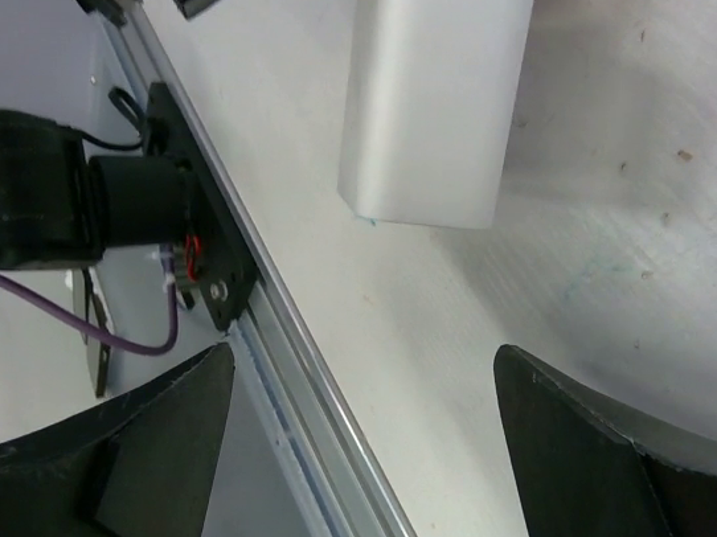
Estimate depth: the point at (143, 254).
52.7 cm
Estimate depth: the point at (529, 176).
16.6 cm
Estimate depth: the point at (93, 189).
32.3 cm
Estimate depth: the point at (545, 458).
10.5 cm
